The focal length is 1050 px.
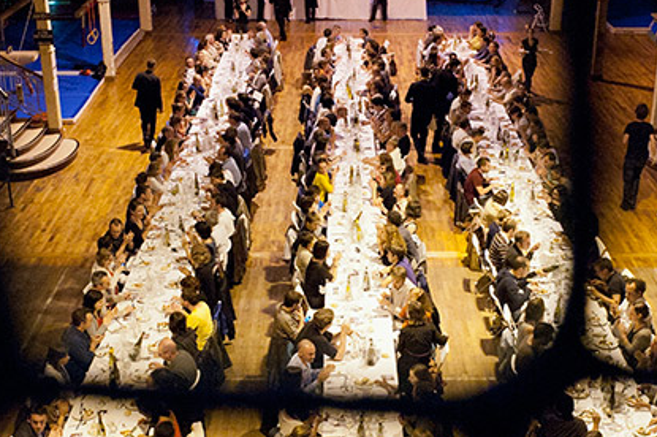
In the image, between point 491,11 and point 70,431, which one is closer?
point 70,431

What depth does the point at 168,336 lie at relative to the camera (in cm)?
698

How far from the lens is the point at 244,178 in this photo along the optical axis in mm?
10895

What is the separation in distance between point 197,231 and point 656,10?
17.2 m

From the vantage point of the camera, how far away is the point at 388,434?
622 cm

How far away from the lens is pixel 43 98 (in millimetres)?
15782

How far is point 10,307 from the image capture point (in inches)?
369

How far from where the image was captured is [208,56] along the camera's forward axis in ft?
45.6

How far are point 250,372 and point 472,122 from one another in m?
4.75

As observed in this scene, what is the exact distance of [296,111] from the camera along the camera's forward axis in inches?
602

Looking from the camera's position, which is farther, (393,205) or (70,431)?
(393,205)

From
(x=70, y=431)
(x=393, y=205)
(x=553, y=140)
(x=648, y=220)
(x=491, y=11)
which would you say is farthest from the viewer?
(x=491, y=11)

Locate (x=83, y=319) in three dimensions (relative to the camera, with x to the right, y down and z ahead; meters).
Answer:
(-1.68, 0.69, 7.13)

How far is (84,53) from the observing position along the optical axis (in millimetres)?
19265

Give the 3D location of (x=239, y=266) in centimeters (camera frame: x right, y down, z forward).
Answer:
(-81, 45, 958)

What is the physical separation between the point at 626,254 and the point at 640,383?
404 centimetres

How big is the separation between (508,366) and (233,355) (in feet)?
7.67

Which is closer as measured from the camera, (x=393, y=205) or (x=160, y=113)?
(x=393, y=205)

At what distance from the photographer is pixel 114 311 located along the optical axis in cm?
757

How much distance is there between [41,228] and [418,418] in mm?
5643

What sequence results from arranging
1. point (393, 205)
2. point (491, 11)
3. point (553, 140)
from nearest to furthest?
point (393, 205), point (553, 140), point (491, 11)

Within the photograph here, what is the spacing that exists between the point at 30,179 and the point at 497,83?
5.78 m

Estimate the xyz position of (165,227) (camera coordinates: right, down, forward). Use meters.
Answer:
(-1.38, 0.08, 8.90)
